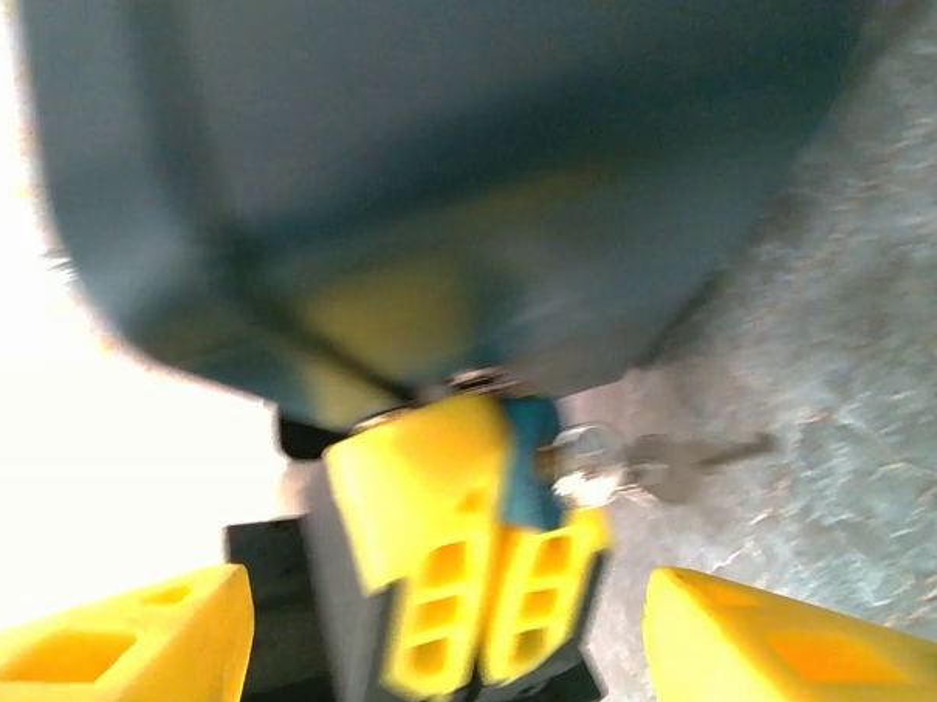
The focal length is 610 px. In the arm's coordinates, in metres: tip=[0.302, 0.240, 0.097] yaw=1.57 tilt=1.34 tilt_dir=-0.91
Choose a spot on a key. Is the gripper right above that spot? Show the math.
Key: pixel (657, 462)
Where the gripper would land: (920, 447)
Gap right in the picture ≈ -0.032 m
Gap up in the picture ≈ -0.097 m
Picture right, in the arm's axes = (cos(yaw), sin(yaw)) = (cos(1.57), sin(1.57)) = (0.001, 1.000)
Picture up, in the arm's axes = (-sin(yaw), cos(yaw)) = (-1.000, 0.001)
Move = gap right × picture right + gap up × picture up = -0.032 × (0.001, 1.000) + (-0.097) × (-1.000, 0.001) = (0.097, -0.032) m
Target = tip + move = (0.302, 0.240) + (0.097, -0.032) = (0.399, 0.208) m
Distance to move = √(0.097² + (-0.032)²) = 0.102 m
Lined up (within 0.02 m)? 0.102 ≥ 0.02, so no
